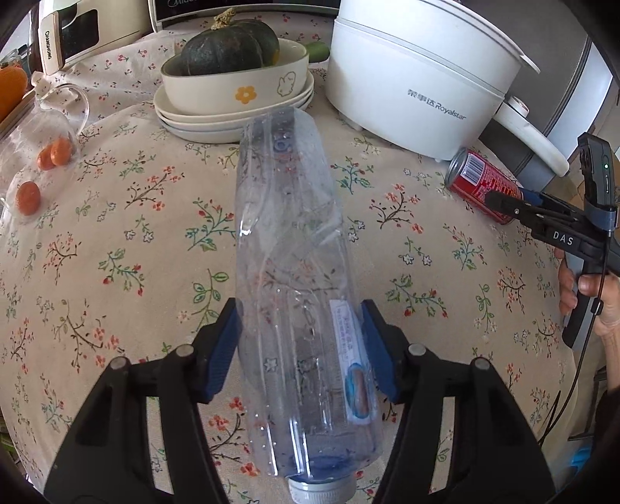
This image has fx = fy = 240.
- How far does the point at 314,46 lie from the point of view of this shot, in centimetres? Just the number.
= 21.5
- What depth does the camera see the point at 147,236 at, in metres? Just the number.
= 0.153
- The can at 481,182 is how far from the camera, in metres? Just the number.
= 0.181
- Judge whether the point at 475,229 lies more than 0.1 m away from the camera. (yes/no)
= Yes
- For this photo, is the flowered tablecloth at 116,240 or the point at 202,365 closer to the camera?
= point at 202,365
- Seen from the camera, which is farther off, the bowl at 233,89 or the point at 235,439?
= bowl at 233,89
